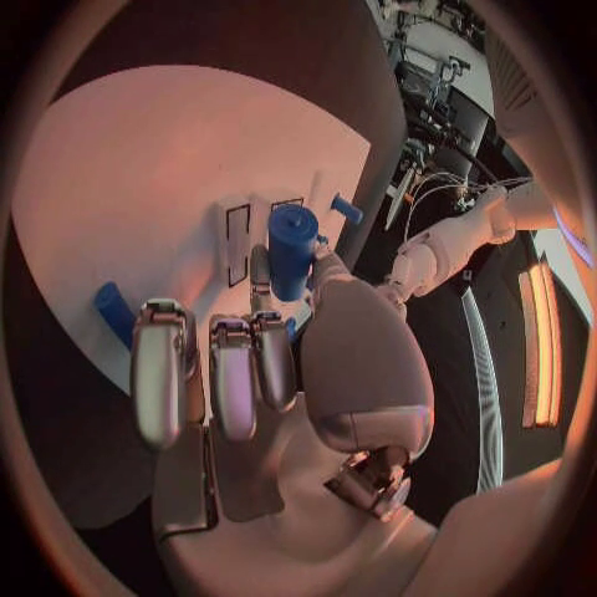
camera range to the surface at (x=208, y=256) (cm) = 11.4
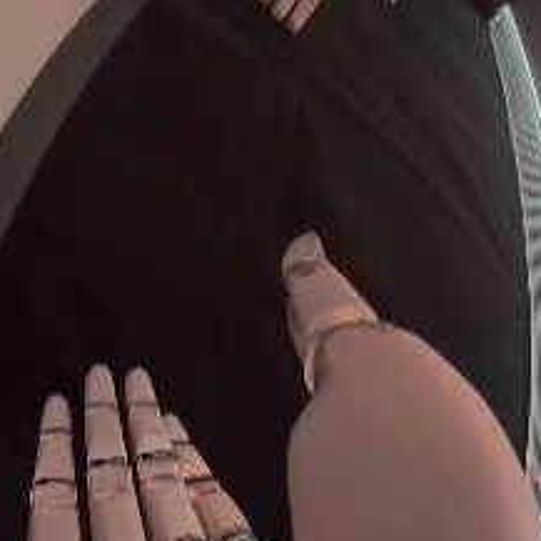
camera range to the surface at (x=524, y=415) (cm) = 127.6
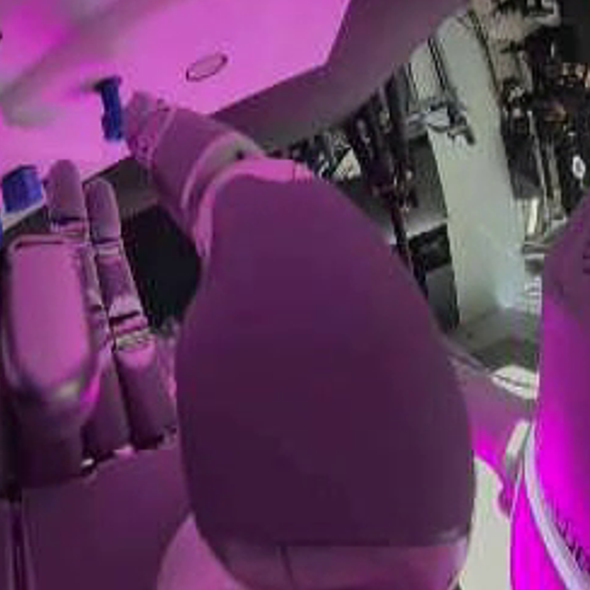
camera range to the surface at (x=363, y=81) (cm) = 35.8
